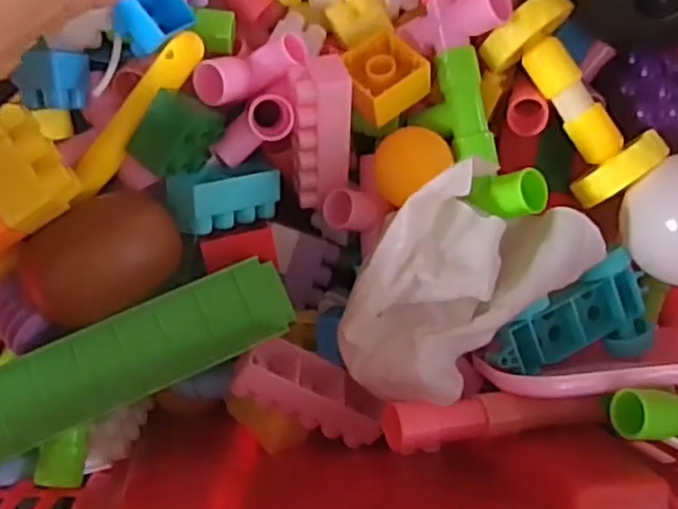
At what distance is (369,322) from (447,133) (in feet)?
0.316

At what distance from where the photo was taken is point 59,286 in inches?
11.23

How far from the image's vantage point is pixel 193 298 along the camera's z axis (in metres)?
0.303

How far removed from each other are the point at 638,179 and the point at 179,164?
19.8 centimetres

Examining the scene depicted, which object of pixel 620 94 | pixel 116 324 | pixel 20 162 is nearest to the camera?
pixel 20 162

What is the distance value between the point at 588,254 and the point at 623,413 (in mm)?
68

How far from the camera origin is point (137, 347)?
0.296 m

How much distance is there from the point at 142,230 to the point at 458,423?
15.3cm

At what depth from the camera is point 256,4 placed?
0.341m

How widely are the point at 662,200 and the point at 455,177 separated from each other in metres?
0.097

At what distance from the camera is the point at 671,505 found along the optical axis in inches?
9.50

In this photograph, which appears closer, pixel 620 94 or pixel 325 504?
pixel 325 504

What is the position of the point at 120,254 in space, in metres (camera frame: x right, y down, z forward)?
(-0.091, 0.000, 0.296)

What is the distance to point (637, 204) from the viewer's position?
0.313 metres

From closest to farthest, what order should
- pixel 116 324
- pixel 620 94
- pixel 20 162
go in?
pixel 20 162 → pixel 116 324 → pixel 620 94

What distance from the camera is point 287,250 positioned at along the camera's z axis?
1.140 ft

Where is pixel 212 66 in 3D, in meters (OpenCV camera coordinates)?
(-0.054, -0.079, 0.302)

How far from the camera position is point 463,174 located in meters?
0.282

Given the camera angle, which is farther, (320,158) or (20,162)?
(320,158)

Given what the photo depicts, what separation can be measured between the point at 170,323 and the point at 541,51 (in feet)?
0.675

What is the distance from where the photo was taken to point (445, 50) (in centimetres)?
31.9

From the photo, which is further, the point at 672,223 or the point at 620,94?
the point at 620,94

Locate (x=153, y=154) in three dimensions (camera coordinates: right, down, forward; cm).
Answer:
(-7.7, -4.1, 29.6)
